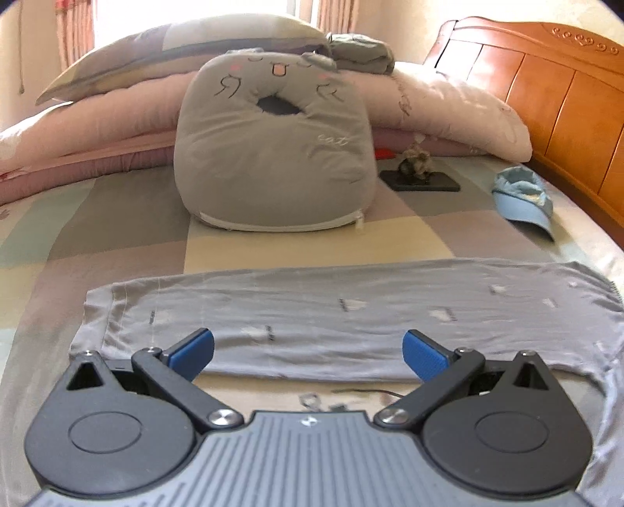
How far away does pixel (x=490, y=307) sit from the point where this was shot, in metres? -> about 0.299 m
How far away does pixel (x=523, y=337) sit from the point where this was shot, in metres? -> about 0.262 m
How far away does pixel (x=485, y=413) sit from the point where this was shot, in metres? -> about 0.054 m
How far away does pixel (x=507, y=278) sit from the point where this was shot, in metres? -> about 0.339 m
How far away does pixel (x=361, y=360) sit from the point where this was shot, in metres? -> about 0.246 m
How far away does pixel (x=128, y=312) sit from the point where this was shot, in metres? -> about 0.259 m
